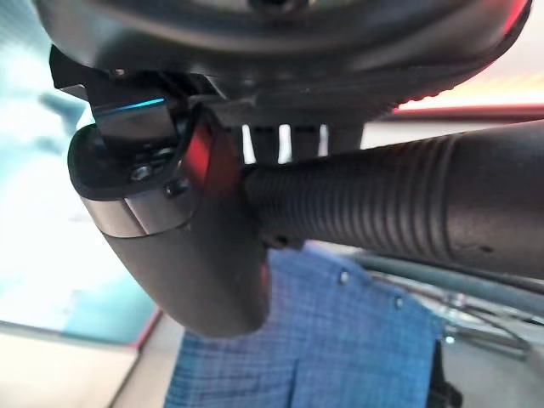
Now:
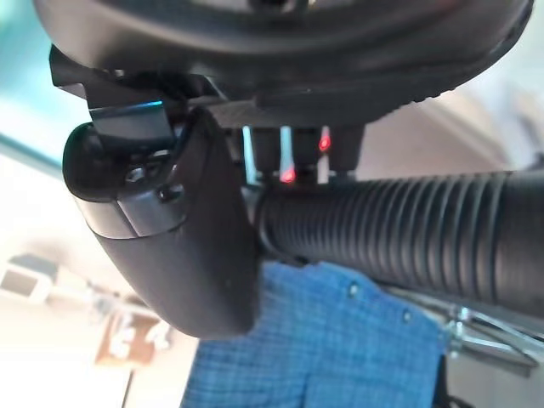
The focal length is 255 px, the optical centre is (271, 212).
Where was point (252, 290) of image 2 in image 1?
on the gripper
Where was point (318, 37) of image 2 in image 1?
on the gripper
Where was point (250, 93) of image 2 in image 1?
on the gripper
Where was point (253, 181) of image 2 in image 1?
hidden
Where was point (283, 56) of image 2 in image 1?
on the gripper
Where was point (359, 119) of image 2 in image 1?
on the gripper
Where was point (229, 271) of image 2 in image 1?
on the gripper
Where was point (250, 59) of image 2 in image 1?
on the gripper
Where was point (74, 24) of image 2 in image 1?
on the gripper
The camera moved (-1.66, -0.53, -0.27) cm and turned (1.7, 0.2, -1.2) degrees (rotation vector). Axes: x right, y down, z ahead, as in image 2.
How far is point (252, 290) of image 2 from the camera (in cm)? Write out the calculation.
In image 1: it moves with the camera, so can't triangulate
Estimated depth: about 9.3 cm
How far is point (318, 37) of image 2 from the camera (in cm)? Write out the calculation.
In image 1: it moves with the camera, so can't triangulate
Estimated depth: about 4.1 cm
